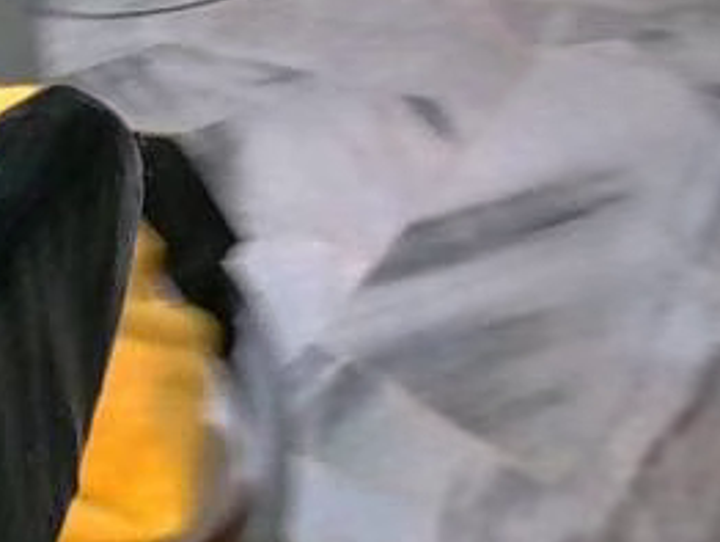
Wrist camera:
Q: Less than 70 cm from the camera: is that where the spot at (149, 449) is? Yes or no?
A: yes
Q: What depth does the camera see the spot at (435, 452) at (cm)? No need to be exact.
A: 108 cm
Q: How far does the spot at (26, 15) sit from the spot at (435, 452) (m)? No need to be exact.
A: 0.66 m
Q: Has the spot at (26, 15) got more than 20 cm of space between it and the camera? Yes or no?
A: yes
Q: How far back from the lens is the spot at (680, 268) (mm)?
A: 1215 mm
